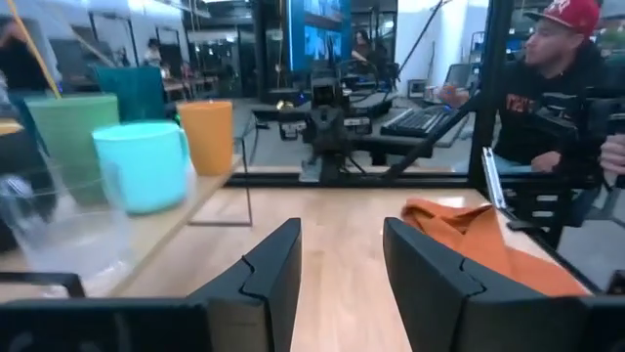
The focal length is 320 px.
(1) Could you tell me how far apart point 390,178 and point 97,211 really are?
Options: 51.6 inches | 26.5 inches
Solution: 26.5 inches
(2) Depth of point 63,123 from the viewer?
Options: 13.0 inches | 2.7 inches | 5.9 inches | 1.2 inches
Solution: 13.0 inches
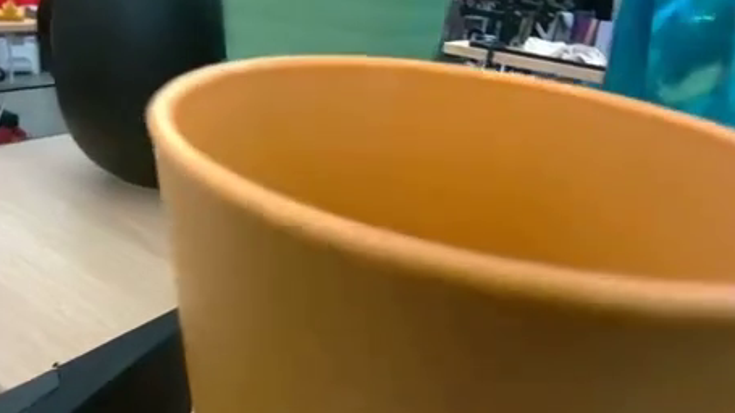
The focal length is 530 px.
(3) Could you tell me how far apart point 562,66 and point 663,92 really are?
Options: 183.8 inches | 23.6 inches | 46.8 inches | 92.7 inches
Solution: 92.7 inches
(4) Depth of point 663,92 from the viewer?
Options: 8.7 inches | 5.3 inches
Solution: 5.3 inches
